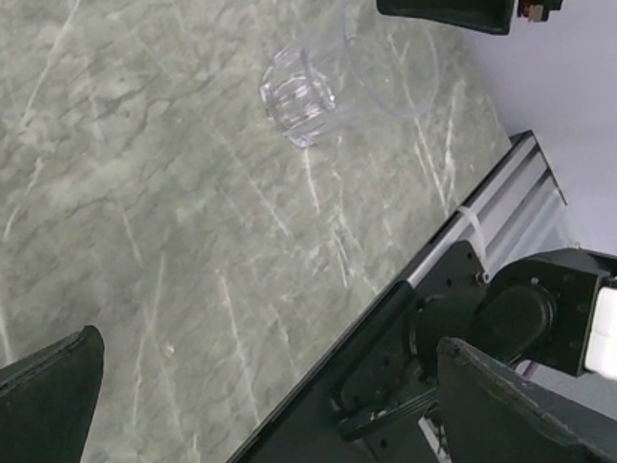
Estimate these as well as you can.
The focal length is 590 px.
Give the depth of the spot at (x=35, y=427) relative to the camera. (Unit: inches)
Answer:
4.3 in.
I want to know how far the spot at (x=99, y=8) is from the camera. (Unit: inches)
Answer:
13.1 in.
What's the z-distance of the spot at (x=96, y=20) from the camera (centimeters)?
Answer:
33.0 cm.
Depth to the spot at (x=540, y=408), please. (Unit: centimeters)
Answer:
9.4 cm.
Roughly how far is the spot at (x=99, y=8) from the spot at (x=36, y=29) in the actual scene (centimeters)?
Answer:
4.0 cm.
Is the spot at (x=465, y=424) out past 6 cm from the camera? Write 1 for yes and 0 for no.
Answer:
1
